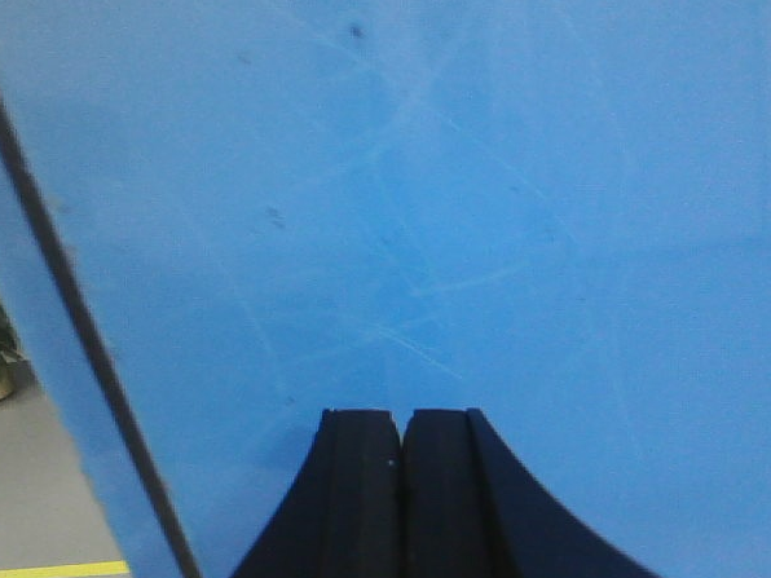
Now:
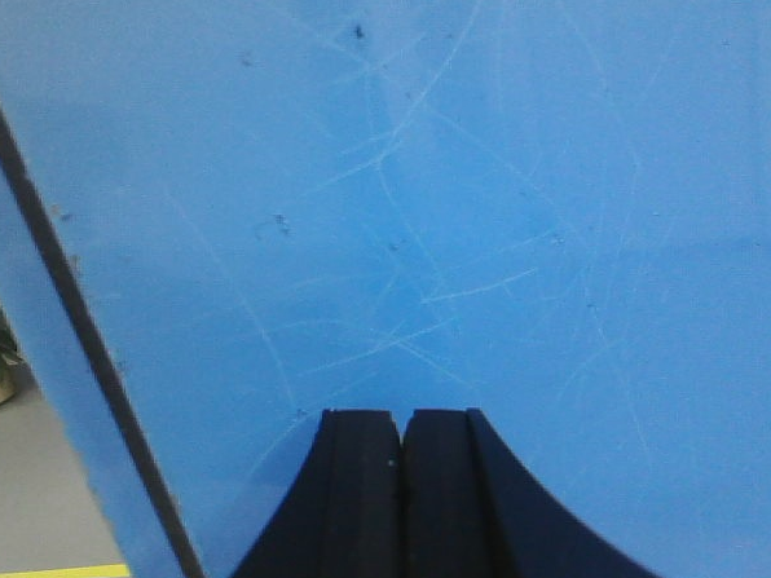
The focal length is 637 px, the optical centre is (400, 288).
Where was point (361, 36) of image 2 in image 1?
[359, 35]
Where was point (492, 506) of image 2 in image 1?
on the gripper
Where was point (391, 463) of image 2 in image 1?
on the gripper
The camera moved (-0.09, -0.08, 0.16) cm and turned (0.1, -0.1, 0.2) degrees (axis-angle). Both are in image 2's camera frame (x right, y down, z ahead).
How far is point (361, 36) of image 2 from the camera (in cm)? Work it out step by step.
In image 1: (359, 35)
Lens distortion: small
Without the rotation = (359, 35) rotated by (-0.1, 0.1, -0.2) degrees = (359, 36)
Shift in x = 359 - 361 = -2 px, too small to triangulate
Depth ~ 12.1 cm
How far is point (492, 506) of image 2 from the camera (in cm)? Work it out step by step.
In image 1: it moves with the camera, so can't triangulate
Depth ~ 8.4 cm
